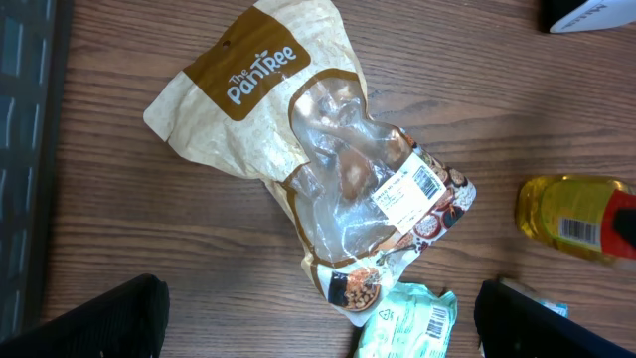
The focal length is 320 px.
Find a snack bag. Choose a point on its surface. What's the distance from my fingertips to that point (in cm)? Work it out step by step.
Where the fingertips would meet: pixel (316, 293), depth ≈ 9.5 cm
Snack bag: pixel (256, 113), depth ≈ 20.0 cm
Ahead = object depth - fingertip depth = 20.0 - 9.5 = 10.5 cm
Right of the fingertips ≈ -3.8 cm
Down from the fingertips ≈ -7.4 cm
Distance = √(ahead² + right² + down²) = √(10.5² + (-3.8)² + (-7.4)²) = 13.4 cm
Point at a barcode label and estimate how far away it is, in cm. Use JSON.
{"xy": [577, 230], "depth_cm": 22.2}
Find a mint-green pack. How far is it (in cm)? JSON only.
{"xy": [411, 321], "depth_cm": 25.9}
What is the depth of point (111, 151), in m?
0.232
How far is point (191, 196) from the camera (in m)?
0.244
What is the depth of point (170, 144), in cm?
21.6
